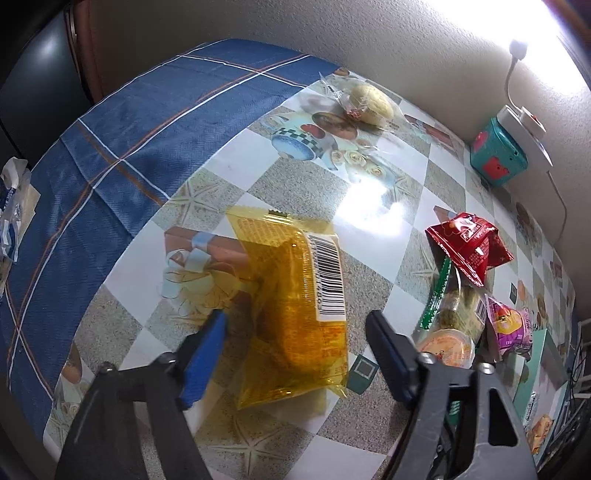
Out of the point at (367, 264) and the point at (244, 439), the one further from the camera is the point at (367, 264).
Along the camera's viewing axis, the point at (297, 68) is 10.4 inches out.
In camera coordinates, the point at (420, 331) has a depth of 5.8 inches.
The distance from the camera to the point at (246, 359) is 4.9 inches.
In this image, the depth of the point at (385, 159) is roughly 8.2 inches.
